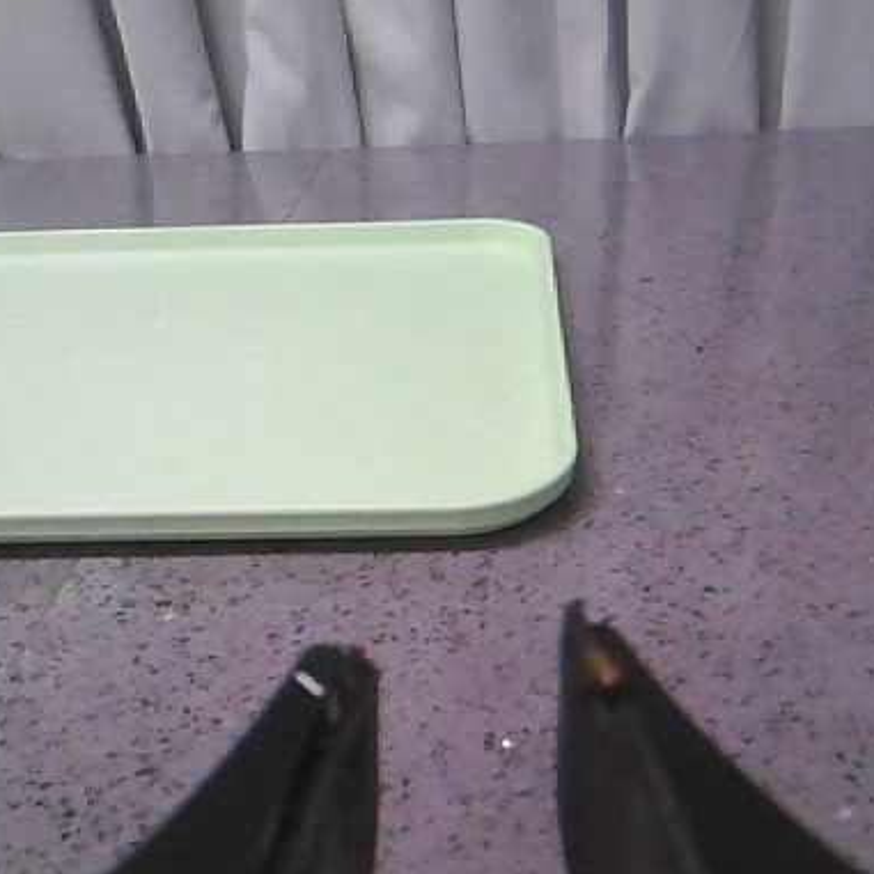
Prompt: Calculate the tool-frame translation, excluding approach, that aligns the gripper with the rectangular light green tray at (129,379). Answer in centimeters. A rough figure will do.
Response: 12 cm left, 6 cm down

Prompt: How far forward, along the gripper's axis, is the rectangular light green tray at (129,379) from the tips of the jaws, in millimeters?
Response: 283 mm

